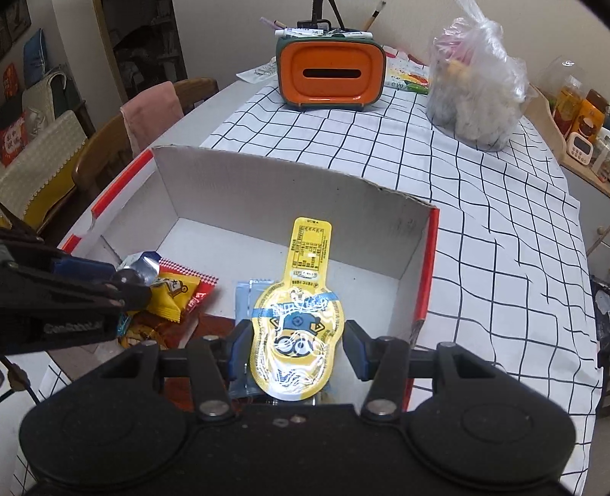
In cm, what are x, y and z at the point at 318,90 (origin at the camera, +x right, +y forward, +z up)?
(3.3, 44.3, 30.4)

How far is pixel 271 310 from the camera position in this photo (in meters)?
0.148

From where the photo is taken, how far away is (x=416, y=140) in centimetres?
42.2

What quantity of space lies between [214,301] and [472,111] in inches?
19.75

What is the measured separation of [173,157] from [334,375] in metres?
0.260

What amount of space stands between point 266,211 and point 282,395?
187 mm

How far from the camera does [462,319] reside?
9.87 inches

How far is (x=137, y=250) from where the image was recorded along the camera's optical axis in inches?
10.94

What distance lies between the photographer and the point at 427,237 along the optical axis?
0.182m

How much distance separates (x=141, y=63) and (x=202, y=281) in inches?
136.84

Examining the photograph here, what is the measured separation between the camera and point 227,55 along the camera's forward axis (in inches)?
32.83

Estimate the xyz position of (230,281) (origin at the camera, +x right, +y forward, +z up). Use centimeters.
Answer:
(-7.1, 28.6, -2.1)

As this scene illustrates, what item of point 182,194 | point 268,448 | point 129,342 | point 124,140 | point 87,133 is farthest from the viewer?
point 87,133

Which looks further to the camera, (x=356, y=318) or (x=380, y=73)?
(x=380, y=73)

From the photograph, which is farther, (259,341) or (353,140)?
(353,140)

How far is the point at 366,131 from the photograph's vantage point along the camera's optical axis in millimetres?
437

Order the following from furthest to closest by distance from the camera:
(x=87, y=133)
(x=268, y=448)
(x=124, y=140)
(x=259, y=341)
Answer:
(x=87, y=133) > (x=124, y=140) > (x=259, y=341) > (x=268, y=448)

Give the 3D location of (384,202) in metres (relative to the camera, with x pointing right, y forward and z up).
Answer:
(0.066, 0.211, 0.045)

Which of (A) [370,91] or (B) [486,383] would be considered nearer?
(B) [486,383]

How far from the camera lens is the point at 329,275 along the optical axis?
28.6 centimetres

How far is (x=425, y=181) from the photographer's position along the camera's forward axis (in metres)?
0.369

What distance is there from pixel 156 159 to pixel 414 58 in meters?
0.805

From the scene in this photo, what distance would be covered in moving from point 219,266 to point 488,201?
37.9 centimetres
